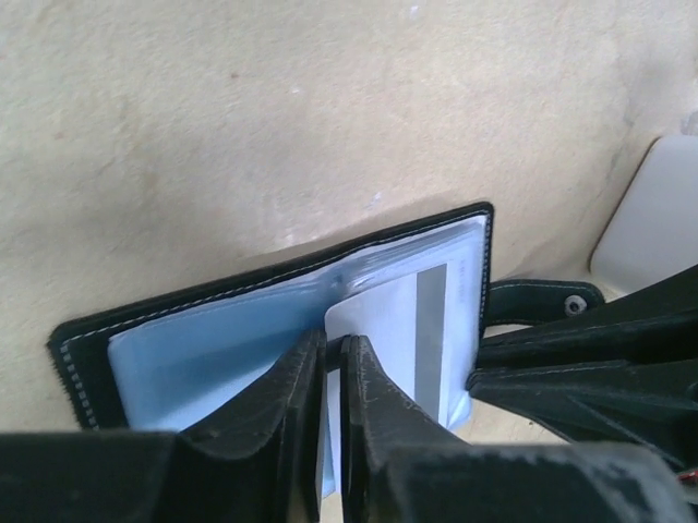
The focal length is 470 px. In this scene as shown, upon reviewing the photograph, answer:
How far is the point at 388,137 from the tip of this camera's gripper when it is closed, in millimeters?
68

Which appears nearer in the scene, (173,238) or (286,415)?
(286,415)

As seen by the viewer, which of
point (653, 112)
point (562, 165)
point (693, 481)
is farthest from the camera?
point (653, 112)

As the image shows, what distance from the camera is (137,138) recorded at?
11.3cm

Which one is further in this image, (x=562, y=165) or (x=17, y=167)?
(x=562, y=165)

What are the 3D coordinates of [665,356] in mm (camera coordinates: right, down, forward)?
(119, 36, 172)

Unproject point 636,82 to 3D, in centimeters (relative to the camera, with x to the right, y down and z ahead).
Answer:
(13.8, -8.6, 22.2)

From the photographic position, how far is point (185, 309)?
131mm

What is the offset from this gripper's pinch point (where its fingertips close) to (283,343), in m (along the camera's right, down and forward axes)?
(-0.017, 0.001, 0.002)

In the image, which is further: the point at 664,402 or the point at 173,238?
the point at 664,402

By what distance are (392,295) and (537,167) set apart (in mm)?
93

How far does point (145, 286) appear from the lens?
127mm

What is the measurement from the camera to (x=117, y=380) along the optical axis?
12.6 centimetres

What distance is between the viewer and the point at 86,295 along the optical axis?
12.0 cm

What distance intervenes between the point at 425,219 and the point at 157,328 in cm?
9.9

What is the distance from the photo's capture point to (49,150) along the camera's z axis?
0.344 feet

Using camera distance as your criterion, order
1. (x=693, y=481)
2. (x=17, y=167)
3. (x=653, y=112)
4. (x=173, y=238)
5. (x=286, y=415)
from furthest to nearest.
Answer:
1. (x=653, y=112)
2. (x=693, y=481)
3. (x=173, y=238)
4. (x=17, y=167)
5. (x=286, y=415)

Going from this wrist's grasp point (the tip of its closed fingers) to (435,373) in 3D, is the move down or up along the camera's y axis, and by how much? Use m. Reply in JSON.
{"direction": "down", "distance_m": 0.020}

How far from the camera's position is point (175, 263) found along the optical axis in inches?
5.10

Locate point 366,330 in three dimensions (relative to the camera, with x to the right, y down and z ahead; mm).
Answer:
(6, 24, 164)

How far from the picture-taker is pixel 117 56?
0.105m

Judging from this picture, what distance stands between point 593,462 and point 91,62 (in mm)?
117

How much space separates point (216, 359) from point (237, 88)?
76 mm

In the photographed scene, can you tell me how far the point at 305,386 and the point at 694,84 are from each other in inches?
11.12

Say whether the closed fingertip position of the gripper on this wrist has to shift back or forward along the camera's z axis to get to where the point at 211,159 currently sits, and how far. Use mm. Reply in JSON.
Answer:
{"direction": "back", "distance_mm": 23}

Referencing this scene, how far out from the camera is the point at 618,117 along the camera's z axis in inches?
8.84

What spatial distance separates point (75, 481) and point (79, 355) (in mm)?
102
